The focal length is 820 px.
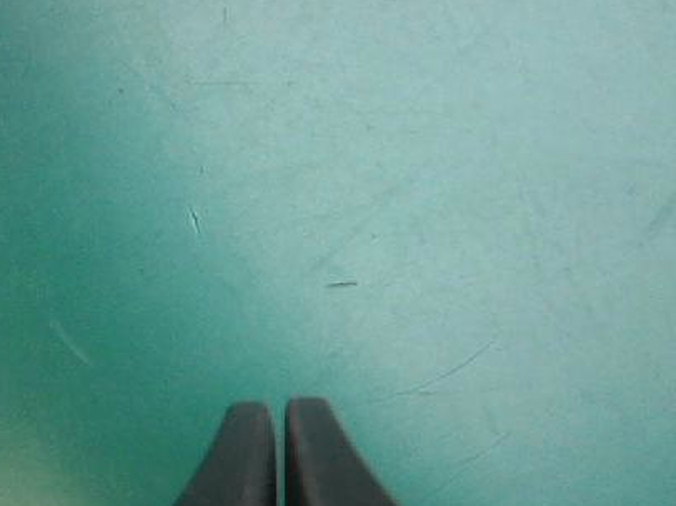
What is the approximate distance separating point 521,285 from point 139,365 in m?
0.12

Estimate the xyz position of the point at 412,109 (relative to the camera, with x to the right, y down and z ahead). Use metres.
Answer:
(0.024, -0.047, 0.271)

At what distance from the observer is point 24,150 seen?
266 millimetres

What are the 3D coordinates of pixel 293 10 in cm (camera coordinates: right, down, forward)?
(-1.5, -8.2, 27.7)

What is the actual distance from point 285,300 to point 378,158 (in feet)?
0.18

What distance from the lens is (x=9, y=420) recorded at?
0.819 ft

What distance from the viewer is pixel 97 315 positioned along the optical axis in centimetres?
25.6

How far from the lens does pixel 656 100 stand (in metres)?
0.27

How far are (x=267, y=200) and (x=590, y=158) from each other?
0.338ft

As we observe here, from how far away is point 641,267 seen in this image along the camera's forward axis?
263mm

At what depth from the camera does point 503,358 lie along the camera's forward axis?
0.26 meters

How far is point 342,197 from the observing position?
265 millimetres

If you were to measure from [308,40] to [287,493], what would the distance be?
0.20m

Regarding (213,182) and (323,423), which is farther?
(213,182)

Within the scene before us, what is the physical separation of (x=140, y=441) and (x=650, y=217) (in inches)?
6.78

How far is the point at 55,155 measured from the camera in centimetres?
26.6

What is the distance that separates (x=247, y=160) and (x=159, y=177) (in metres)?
0.03

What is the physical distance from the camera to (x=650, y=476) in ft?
0.83

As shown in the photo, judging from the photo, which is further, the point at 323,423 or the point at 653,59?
the point at 653,59

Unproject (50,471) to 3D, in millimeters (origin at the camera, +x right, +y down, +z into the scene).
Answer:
(-88, 67, 247)

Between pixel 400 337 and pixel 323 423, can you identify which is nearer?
pixel 323 423
